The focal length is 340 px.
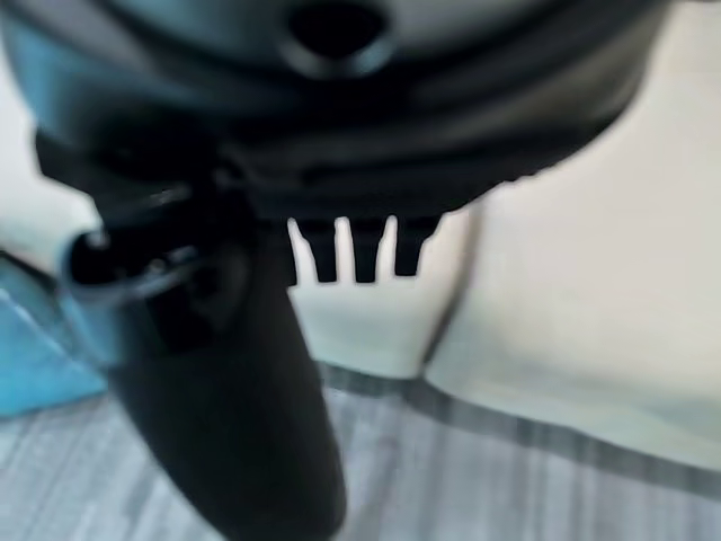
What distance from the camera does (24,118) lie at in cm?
35.8

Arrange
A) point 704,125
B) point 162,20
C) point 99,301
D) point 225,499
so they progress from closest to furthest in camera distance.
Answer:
1. point 162,20
2. point 99,301
3. point 225,499
4. point 704,125

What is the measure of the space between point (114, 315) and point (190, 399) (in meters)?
0.025

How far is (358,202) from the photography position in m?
0.066

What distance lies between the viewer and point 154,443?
0.284 feet

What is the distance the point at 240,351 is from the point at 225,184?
0.115 feet

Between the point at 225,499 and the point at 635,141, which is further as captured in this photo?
the point at 635,141

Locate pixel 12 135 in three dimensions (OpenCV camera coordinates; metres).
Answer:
(-0.364, -0.153, 0.350)

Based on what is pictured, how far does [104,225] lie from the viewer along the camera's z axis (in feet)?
0.215

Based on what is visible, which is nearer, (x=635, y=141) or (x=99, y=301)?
(x=99, y=301)

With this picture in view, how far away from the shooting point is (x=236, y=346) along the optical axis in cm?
7.3

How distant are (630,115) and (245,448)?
0.300 m

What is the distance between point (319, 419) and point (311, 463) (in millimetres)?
12

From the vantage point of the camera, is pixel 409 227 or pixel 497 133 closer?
pixel 497 133

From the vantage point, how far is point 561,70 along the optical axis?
4.8 centimetres

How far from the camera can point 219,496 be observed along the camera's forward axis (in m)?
0.095

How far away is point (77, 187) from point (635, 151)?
286 mm

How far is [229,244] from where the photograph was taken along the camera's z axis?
6.7cm

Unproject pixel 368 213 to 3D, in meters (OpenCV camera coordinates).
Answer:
(0.002, -0.014, 0.071)

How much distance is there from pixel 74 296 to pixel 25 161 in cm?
40.2

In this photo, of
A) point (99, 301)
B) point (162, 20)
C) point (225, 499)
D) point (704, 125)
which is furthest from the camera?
point (704, 125)

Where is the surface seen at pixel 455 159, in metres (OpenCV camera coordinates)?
(0.016, -0.021, 0.057)

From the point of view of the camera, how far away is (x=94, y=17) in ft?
0.133
